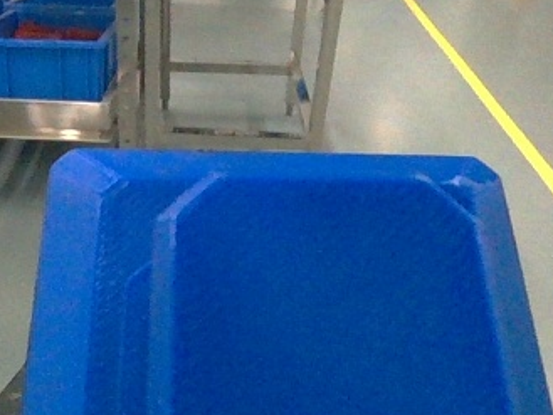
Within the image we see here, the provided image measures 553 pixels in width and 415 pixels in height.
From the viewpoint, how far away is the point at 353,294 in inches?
2.64

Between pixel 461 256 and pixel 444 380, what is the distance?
1.2cm

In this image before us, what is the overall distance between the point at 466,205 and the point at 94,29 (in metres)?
2.072

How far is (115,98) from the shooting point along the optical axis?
1744 millimetres

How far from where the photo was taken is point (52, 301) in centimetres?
6.2

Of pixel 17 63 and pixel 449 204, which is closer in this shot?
pixel 449 204

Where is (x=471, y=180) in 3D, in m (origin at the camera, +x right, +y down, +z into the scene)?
(0.020, -0.003, 0.072)

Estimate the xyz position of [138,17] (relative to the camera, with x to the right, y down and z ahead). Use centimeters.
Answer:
(-34.6, -47.9, 166.8)

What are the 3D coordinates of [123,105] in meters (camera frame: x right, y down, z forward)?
(-0.413, -0.277, 1.794)

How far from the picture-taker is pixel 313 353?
0.065 meters

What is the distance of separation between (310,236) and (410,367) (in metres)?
0.015

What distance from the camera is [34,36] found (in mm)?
1939

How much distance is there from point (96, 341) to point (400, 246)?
30 millimetres

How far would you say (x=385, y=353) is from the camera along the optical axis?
0.066m

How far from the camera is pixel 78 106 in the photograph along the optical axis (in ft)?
5.413

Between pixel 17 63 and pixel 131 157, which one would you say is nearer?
pixel 131 157

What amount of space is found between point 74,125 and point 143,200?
169.4cm

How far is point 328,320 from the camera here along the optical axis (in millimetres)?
66

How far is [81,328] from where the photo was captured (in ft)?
0.201

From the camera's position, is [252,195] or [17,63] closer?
[252,195]
